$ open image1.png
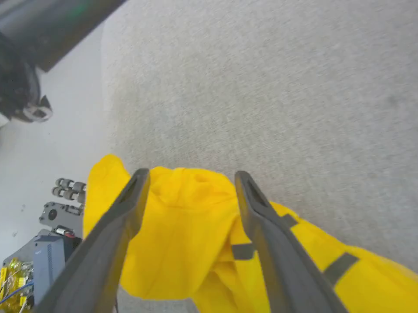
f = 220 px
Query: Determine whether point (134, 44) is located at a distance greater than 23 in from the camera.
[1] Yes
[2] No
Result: [2]
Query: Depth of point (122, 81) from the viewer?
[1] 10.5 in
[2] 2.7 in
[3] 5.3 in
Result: [1]
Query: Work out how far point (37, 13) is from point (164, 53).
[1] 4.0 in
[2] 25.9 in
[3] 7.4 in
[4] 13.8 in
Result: [3]
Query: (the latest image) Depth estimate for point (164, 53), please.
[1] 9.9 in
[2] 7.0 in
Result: [1]
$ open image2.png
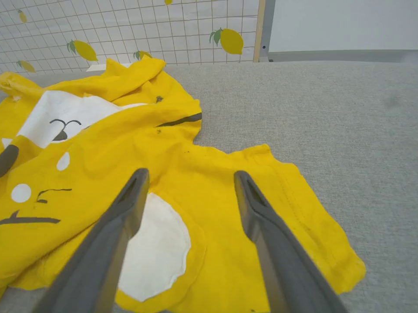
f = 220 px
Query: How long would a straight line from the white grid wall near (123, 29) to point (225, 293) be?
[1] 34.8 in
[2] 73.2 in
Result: [1]
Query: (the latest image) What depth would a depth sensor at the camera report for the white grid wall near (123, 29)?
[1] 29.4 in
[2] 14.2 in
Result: [1]
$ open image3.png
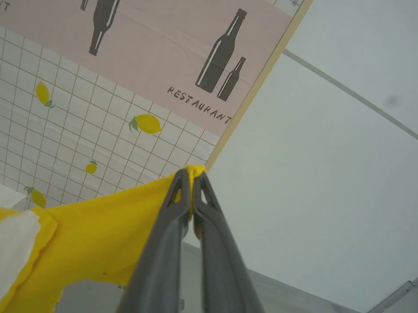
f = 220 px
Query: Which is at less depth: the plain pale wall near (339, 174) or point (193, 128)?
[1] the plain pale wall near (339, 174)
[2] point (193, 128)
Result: [2]
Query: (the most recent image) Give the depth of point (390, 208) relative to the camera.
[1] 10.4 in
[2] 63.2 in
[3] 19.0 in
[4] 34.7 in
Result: [4]
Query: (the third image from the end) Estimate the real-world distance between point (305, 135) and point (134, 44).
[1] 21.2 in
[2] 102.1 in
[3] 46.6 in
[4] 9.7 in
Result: [4]
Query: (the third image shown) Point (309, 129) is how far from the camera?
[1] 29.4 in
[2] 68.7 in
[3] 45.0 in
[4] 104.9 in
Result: [1]
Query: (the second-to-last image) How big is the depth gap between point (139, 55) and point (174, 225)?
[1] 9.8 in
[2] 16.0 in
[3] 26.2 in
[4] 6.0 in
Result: [3]
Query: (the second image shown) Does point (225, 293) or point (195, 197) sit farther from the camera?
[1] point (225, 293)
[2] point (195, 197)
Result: [2]
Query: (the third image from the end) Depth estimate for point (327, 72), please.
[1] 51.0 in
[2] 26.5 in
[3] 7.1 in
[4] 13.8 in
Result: [3]
